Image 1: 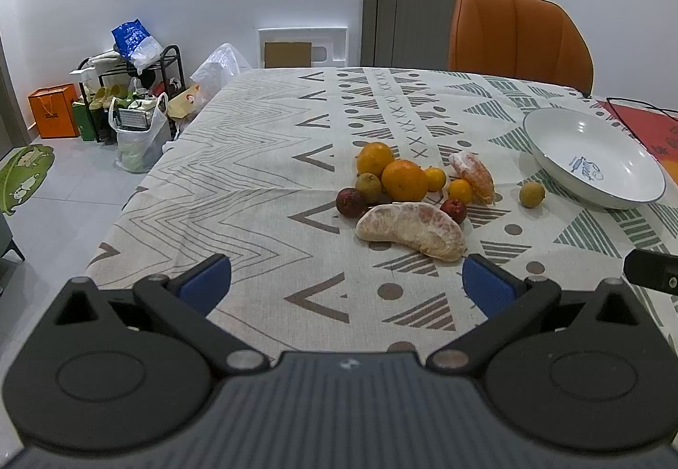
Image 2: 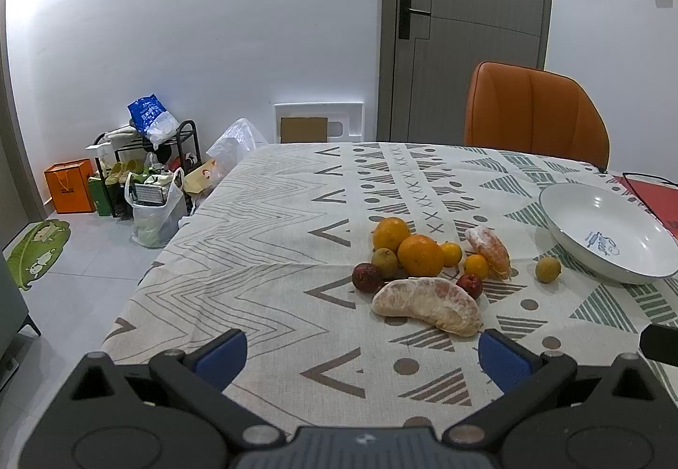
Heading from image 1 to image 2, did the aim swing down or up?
up
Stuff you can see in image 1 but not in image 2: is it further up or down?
down
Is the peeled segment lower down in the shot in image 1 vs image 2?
no
